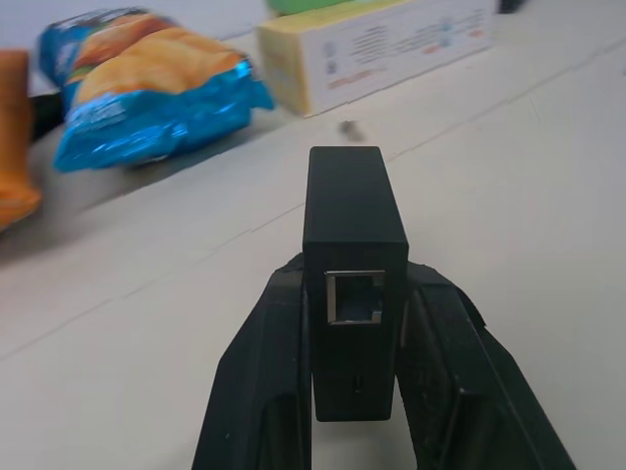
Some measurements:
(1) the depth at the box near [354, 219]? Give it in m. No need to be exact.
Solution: ~0.08 meters
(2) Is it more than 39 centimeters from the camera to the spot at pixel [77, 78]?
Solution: no
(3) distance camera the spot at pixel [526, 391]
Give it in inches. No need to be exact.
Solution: ~2 inches
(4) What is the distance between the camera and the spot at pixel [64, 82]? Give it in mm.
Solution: ~260 millimeters
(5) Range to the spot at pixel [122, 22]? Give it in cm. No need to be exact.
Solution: ~27 centimeters
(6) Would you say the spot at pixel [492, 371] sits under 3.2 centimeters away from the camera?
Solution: no
